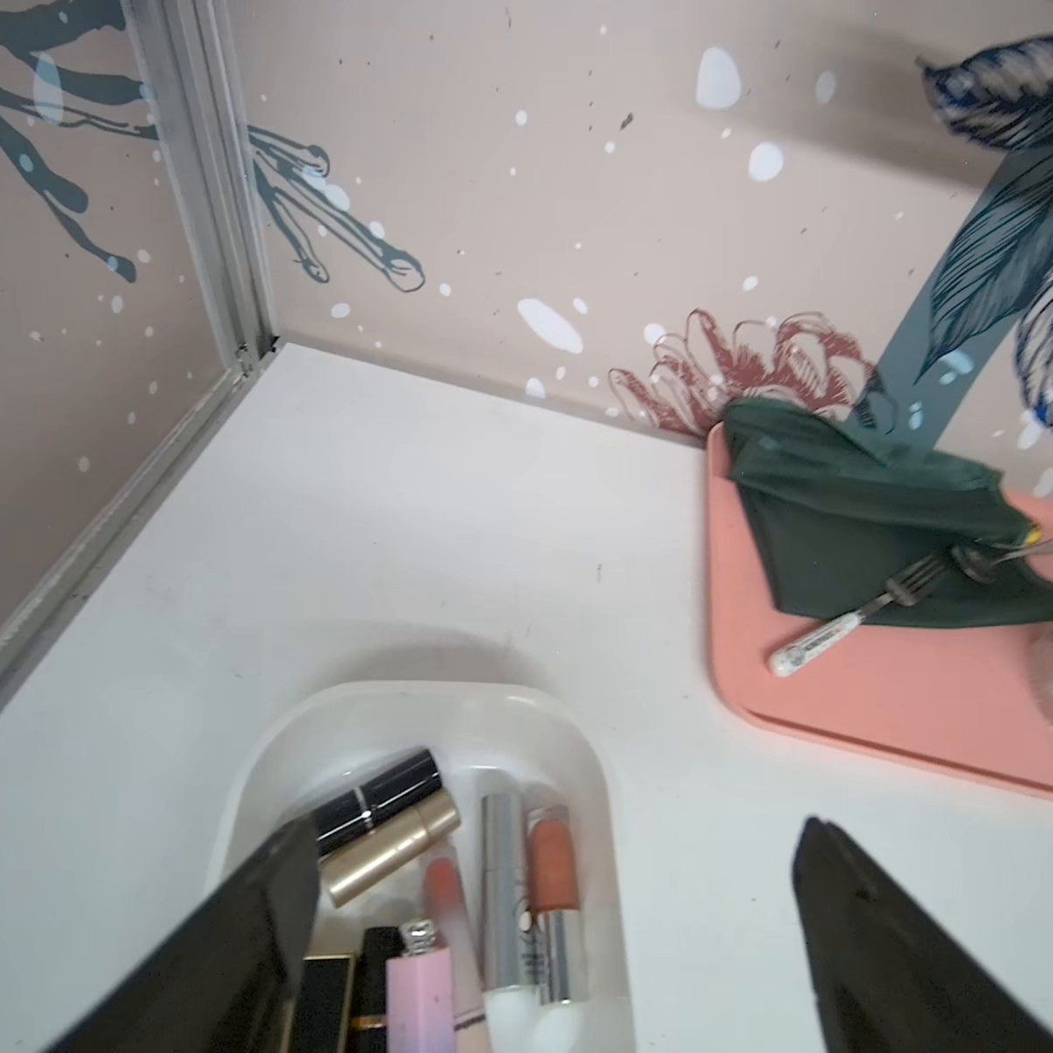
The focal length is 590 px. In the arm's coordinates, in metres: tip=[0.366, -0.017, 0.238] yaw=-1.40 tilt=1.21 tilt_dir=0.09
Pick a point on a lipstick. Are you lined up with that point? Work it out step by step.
Lipstick: pixel (559, 919)
Going straight down, the gripper lands at: (460, 996)
Error right in the image ≈ 0.042 m
Error up in the image ≈ 0.026 m
Image right, in the arm's axes = (cos(yaw), sin(yaw)) = (cos(-1.40), sin(-1.40)) = (0.170, -0.985)
Image up, in the arm's axes = (-sin(yaw), cos(yaw)) = (0.985, 0.170)
Move = error right × image right + error up × image up = 0.042 × (0.170, -0.985) + 0.026 × (0.985, 0.170) = (0.033, -0.037) m
Target = tip + move = (0.366, -0.017) + (0.033, -0.037) = (0.399, -0.054) m
Length of the move = √(0.033² + (-0.037)²) = 0.050 m
Lined up (within 0.02 m)? 0.050 ≥ 0.02, so no
